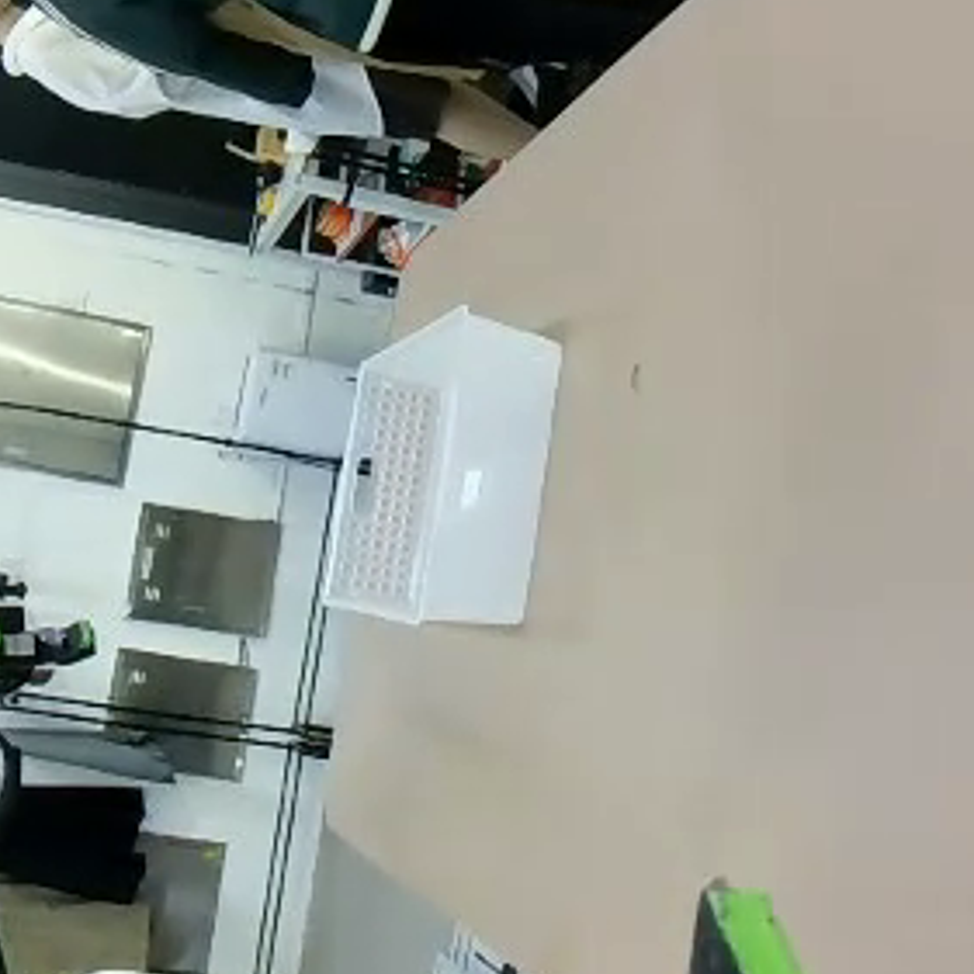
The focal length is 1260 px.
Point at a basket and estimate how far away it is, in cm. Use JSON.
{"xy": [452, 476], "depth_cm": 79.9}
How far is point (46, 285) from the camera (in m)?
4.32
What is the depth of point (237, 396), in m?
4.46
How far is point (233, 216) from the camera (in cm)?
448.1
